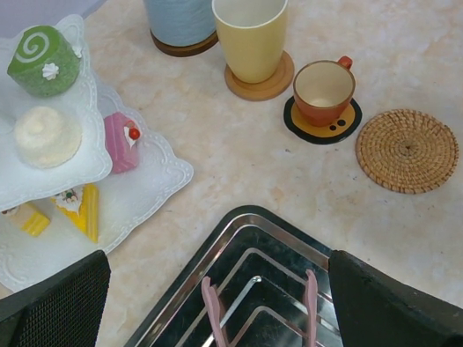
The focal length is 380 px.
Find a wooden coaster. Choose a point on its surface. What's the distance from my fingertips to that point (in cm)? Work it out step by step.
Where the fingertips would meet: pixel (218, 260), depth ≈ 14.9 cm
Wooden coaster: pixel (407, 145), depth ≈ 42.8 cm
Ahead = object depth − fingertip depth = 42.8 − 14.9 = 27.9 cm
Right of the fingertips ≈ 21.4 cm
Down from the fingertips ≈ -9.3 cm
Distance = √(ahead² + right² + down²) = √(27.9² + 21.4² + (-9.3)²) = 36.4 cm
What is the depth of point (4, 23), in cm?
54.2
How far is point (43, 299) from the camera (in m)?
0.094
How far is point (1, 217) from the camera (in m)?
0.460
